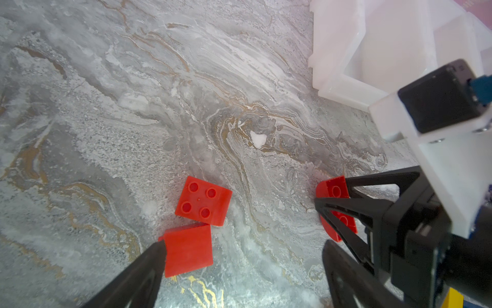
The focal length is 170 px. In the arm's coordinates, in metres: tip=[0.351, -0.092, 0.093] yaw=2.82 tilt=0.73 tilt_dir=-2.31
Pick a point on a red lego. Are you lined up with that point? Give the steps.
Red lego: pixel (332, 188)
Going straight down, the gripper lands at: (216, 225)
Gap right in the image ≈ 0.132 m
Gap up in the image ≈ 0.030 m
Image right, in the arm's axes = (cos(yaw), sin(yaw)) = (cos(2.82), sin(2.82)) = (-0.949, 0.316)
Image up, in the arm's axes = (-sin(yaw), cos(yaw)) = (-0.316, -0.949)
Move = gap right × image right + gap up × image up = 0.132 × (-0.949, 0.316) + 0.030 × (-0.316, -0.949) = (-0.135, 0.013) m
Target = tip + move = (0.351, -0.092) + (-0.135, 0.013) = (0.216, -0.079) m
Distance to move = √((-0.135)² + 0.013²) = 0.136 m
Lined up (within 0.02 m)? 0.136 ≥ 0.02, so no
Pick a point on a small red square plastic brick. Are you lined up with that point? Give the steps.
Small red square plastic brick: pixel (204, 201)
Going straight down, the gripper lands at: (216, 225)
Gap right in the image ≈ -0.013 m
Gap up in the image ≈ 0.020 m
Image right, in the arm's axes = (cos(yaw), sin(yaw)) = (cos(2.82), sin(2.82)) = (-0.949, 0.316)
Image up, in the arm's axes = (-sin(yaw), cos(yaw)) = (-0.316, -0.949)
Move = gap right × image right + gap up × image up = -0.013 × (-0.949, 0.316) + 0.020 × (-0.316, -0.949) = (0.006, -0.023) m
Target = tip + move = (0.351, -0.092) + (0.006, -0.023) = (0.357, -0.115) m
Distance to move = √(0.006² + (-0.023)²) = 0.024 m
Lined up (within 0.02 m)? 0.024 ≥ 0.02, so no
